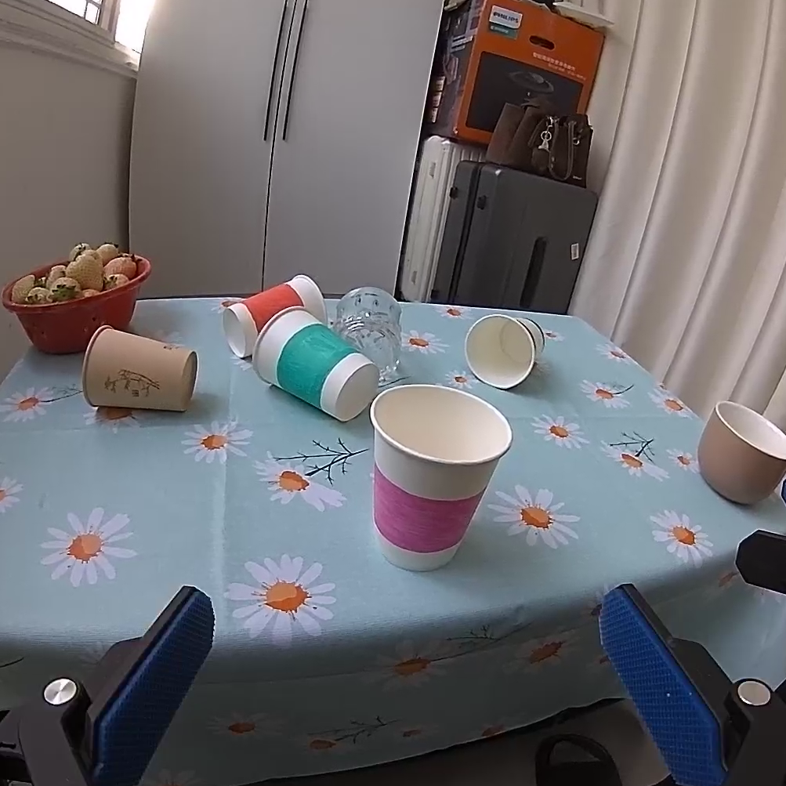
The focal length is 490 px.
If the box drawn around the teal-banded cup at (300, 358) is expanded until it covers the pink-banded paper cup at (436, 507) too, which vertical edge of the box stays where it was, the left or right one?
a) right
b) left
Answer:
b
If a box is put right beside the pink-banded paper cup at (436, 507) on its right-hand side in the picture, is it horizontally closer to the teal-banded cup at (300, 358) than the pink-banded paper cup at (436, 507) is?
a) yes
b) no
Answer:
b
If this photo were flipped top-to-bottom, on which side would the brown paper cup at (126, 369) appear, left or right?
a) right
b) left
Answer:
b
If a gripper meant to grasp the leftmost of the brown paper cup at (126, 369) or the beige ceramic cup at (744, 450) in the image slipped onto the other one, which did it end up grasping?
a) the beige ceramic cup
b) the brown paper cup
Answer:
a
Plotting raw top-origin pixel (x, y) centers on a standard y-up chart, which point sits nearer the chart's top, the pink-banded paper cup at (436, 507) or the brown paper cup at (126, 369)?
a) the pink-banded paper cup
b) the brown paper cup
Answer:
a
